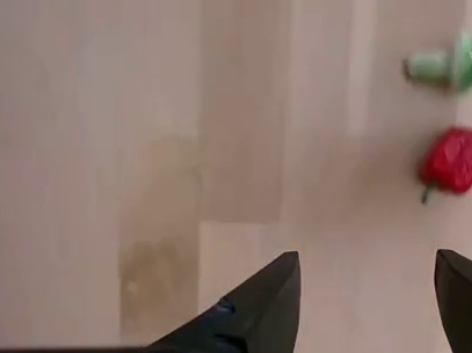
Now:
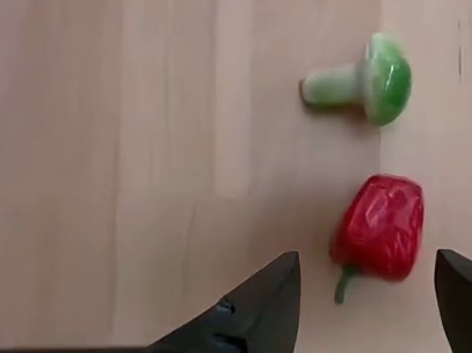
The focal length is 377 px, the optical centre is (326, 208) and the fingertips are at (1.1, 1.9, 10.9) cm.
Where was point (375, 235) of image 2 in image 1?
[450, 165]
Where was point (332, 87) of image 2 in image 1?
[429, 67]
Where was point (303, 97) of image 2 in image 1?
[407, 71]
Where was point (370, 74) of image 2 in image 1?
[457, 61]
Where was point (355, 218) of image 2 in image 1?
[438, 154]
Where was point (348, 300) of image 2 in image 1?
[430, 203]
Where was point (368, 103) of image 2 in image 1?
[453, 79]
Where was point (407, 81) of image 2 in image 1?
out of view
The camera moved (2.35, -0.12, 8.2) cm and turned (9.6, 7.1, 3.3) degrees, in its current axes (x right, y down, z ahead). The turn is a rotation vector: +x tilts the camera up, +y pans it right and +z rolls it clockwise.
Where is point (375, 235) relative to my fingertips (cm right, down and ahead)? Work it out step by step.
Same point in image 1: (450, 165)
Lens distortion: small, but the parallax is too slight for a reliable depth
Estimated depth ≈ 11.4 cm
Right of the camera = (x − centre x) × depth ÷ focal length = (375 − 326) × 11.4 ÷ 377 = 1.5 cm
Down from the camera = (y − centre y) × depth ÷ focal length = (235 − 208) × 11.4 ÷ 377 = 0.8 cm
Offset = (right, down, depth) − fingertips = (1.5, 0.8, 11.4) − (1.1, 1.9, 10.9) = (0.4, -1.1, 0.5) cm
Between the fingers? maybe
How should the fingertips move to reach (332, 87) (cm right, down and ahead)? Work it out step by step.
Same point in image 1: (429, 67)
Lens distortion: small
Without the rotation = (429, 67) rotated by (-9.6, -7.1, -3.3) degrees = (371, 134)
Disparity in y = 134 − 87 = 47 px
Pixels from centre = 134 − 208 = -74 px
Depth = (focal length × move down − pixels from centre × move ahead) ÷ disparity = (377 × (-0.12) − (-74) × 8.2) ÷ 47 = (-45.24 − (-606.8)) ÷ 47 = 561.56 ÷ 47 = 11.9 cm
Right of the camera = (x − centre x) × depth ÷ focal length = (332 − 326) × 11.9 ÷ 377 = 0.2 cm
Down from the camera = (y − centre y) × depth ÷ focal length = (87 − 208) × 11.9 ÷ 377 = -3.8 cm
Offset = (right, down, depth) − fingertips = (0.2, -3.8, 11.9) − (1.1, 1.9, 10.9) = (-0.9, -5.7, 1.0) cm
Between the fingers? no
